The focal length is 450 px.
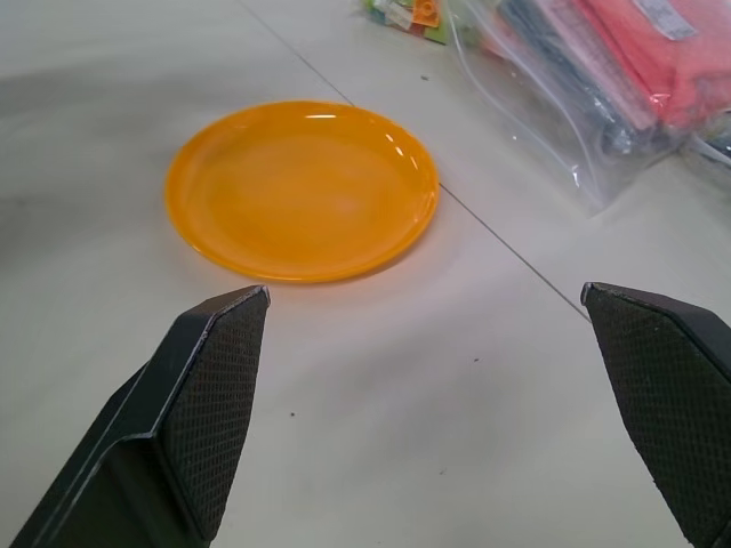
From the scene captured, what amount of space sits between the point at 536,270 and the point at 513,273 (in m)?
0.018

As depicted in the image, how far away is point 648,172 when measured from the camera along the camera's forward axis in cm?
38.1

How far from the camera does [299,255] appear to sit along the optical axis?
0.978ft

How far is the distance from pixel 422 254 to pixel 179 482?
26.4 centimetres

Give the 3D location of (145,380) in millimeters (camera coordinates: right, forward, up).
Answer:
(-31, 64, -15)

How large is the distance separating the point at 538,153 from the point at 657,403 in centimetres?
35.5

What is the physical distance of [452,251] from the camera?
31.8 centimetres

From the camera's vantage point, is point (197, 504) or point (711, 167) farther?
point (711, 167)

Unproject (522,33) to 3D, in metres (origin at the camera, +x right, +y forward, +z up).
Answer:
(0.146, 0.398, 0.215)

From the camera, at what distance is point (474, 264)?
31.1 cm

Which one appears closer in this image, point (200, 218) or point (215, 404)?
point (215, 404)

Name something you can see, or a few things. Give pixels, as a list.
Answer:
- plate (303, 188)

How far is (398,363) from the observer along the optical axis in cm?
25.6

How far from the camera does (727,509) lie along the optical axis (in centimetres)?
6.2

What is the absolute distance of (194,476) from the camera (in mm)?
65

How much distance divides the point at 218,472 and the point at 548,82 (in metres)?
0.398

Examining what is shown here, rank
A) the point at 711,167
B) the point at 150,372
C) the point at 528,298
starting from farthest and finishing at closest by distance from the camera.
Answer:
the point at 711,167
the point at 528,298
the point at 150,372

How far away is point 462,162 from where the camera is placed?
0.382 m
